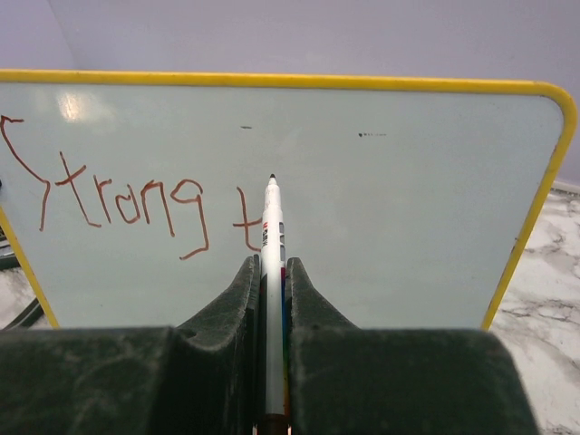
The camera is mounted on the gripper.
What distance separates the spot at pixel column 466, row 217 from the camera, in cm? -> approx. 21 cm
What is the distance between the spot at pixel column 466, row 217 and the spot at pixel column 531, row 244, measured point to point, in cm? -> approx. 33 cm
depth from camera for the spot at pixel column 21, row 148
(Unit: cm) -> approx. 21 cm
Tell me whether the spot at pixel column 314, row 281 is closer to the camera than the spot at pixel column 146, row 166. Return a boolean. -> false
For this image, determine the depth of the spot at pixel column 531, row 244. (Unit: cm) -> approx. 47 cm
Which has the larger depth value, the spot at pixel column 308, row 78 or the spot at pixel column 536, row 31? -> the spot at pixel column 536, row 31
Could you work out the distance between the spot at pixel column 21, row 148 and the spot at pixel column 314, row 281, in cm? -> approx. 20 cm
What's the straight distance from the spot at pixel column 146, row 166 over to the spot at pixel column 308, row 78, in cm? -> approx. 11 cm
